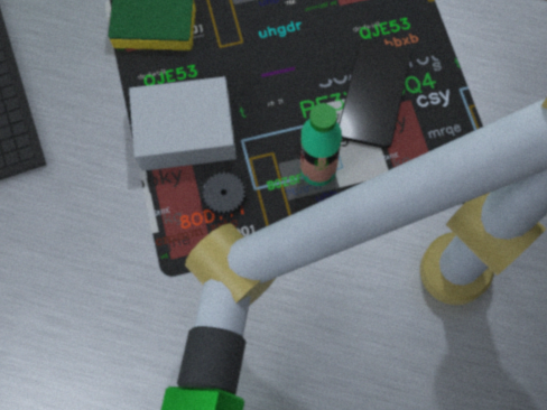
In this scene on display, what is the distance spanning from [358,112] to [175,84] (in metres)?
0.244

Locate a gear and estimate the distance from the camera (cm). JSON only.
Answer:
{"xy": [223, 201], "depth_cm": 86.6}

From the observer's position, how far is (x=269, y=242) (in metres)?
0.654

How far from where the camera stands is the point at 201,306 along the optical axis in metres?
0.688

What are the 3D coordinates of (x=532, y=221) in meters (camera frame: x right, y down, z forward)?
(0.234, 0.015, 0.601)

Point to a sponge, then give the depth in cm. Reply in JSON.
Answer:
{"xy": [151, 21], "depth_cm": 94.7}

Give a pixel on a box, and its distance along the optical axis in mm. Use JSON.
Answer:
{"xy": [182, 123], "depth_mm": 874}

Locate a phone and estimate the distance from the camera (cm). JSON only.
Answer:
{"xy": [374, 94], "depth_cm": 92.3}

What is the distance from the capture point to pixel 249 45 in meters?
0.964

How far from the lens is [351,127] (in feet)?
2.978

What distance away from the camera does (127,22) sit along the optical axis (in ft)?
3.107

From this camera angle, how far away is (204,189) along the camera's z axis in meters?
0.872

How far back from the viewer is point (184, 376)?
65.1cm

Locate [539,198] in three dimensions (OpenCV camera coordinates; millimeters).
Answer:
(226, -5, 564)

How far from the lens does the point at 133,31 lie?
94.2cm

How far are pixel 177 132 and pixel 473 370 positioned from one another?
1.543 feet
